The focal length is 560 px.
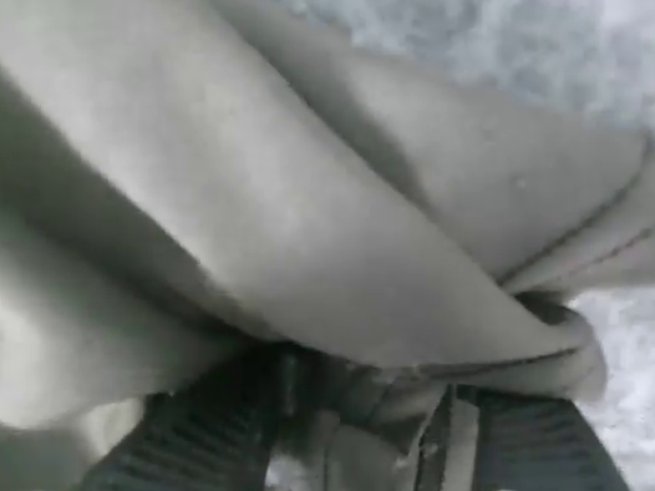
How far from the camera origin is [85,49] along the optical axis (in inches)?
2.99

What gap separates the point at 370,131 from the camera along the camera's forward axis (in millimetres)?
83

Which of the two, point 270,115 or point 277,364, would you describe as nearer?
point 270,115

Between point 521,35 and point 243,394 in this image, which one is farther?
point 243,394

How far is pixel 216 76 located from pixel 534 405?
0.075 meters

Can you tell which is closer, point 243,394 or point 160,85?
point 160,85

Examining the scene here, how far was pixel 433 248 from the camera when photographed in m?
0.086

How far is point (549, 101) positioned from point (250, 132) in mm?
45

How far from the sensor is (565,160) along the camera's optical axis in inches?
3.29

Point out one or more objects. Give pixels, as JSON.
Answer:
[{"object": "olive shirt", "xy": [316, 221]}]

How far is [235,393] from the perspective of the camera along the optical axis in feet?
0.338

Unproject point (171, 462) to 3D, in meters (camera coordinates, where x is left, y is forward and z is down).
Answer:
(0.024, 0.087, 0.033)

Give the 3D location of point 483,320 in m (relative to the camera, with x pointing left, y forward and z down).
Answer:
(-0.026, 0.092, 0.012)

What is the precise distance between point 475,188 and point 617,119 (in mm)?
24

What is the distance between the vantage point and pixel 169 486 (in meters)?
0.083

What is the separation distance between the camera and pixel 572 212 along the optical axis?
0.287 ft

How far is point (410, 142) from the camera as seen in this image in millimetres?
83
